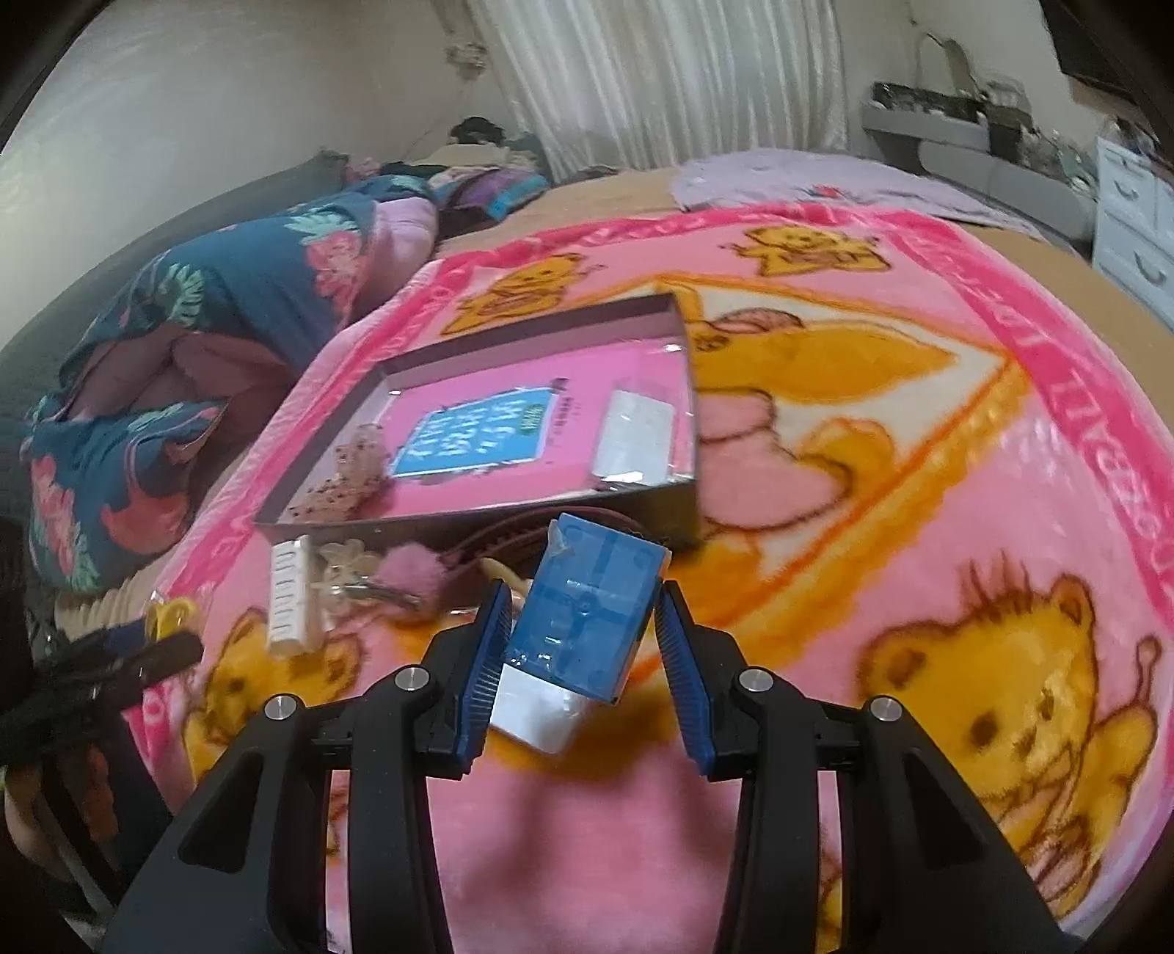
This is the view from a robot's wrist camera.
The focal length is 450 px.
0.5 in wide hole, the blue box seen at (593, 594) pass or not No
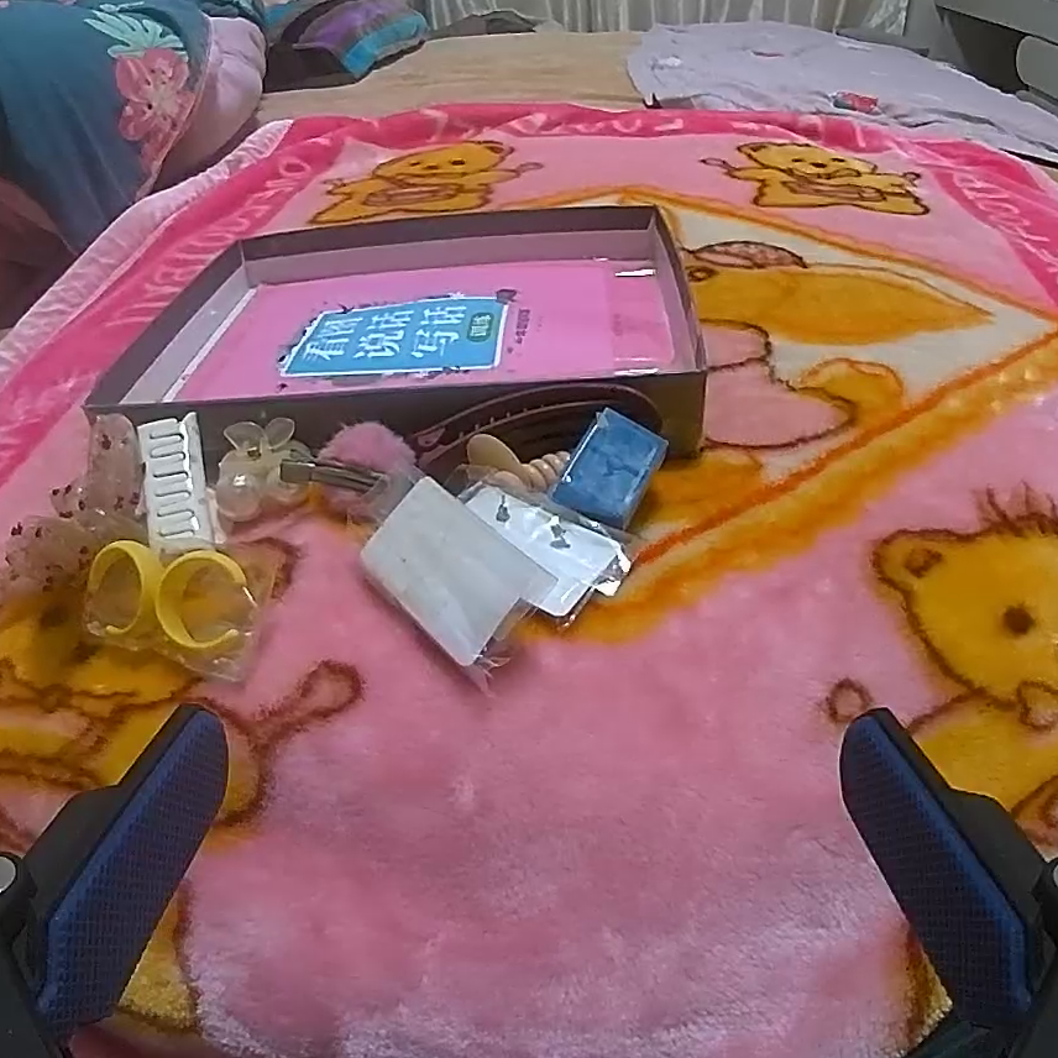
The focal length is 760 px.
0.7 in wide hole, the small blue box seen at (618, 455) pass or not No
